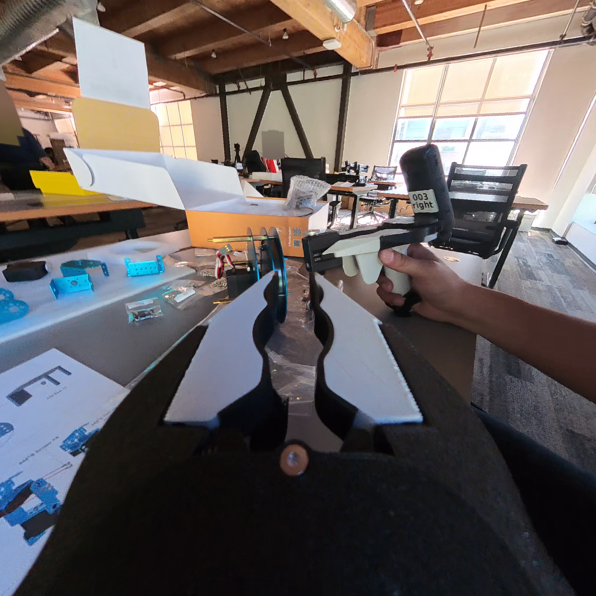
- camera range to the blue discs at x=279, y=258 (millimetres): 272
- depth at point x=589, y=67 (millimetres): 3762
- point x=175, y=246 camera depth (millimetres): 560
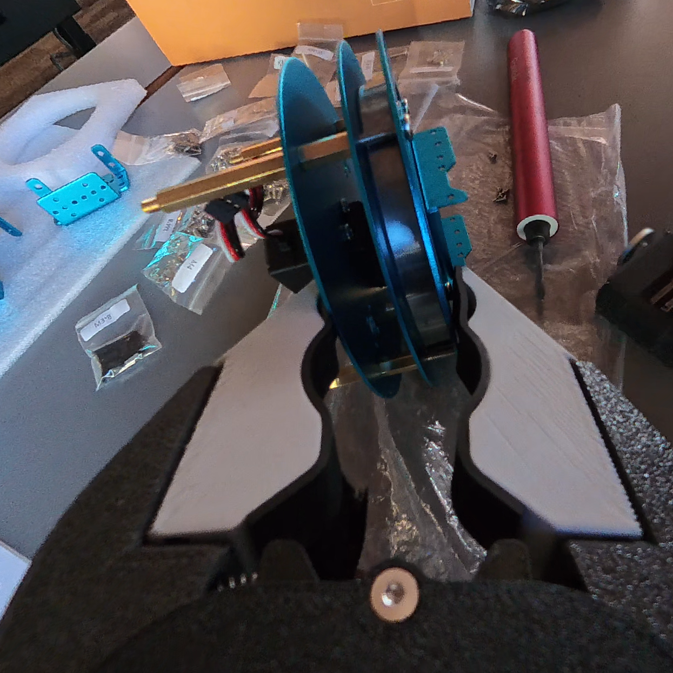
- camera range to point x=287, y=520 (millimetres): 70
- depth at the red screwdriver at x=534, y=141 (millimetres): 209
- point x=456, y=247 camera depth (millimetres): 144
